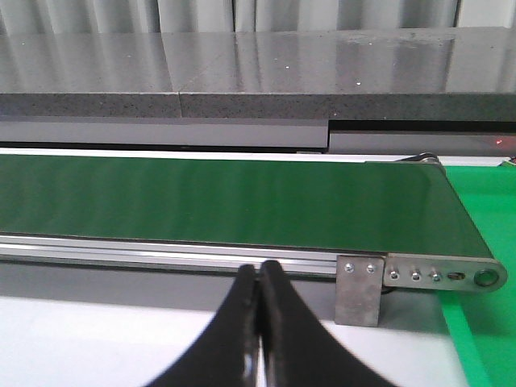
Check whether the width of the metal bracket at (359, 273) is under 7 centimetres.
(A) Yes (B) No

(A) Yes

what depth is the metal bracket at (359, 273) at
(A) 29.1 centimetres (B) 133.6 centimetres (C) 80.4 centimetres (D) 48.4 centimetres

(A) 29.1 centimetres

